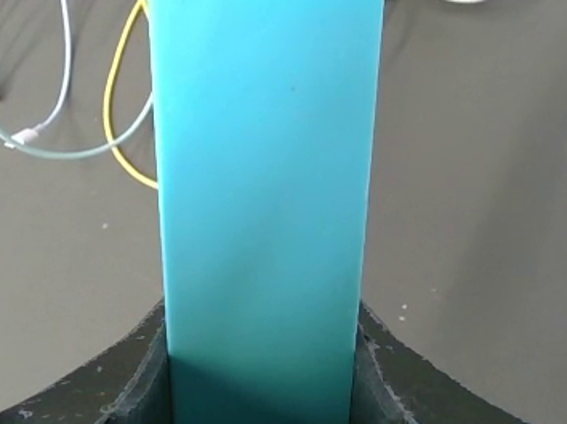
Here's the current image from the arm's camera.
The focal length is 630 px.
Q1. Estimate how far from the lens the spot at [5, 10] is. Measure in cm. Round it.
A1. 42 cm from the camera.

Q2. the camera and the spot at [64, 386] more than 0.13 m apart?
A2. no

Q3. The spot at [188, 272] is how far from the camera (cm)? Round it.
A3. 10 cm from the camera.

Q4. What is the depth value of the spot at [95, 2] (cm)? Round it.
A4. Approximately 39 cm.

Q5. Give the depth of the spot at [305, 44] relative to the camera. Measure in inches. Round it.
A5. Somewhere near 3 in.

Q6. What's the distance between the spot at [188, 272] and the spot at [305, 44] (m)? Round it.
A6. Roughly 0.04 m in a straight line.

